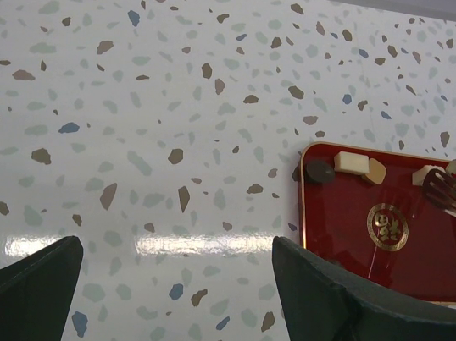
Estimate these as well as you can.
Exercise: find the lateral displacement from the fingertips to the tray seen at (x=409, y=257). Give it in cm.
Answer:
right 25.6 centimeters
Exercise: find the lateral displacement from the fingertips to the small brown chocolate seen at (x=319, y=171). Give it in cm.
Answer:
right 14.6 centimeters
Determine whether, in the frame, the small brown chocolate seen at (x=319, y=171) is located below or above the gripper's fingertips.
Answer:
above
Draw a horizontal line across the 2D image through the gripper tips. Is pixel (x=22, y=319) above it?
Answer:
no
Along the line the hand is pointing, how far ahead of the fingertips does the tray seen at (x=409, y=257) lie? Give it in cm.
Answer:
10.8 centimeters
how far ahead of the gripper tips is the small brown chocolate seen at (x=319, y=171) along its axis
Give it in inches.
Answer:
6.7 inches
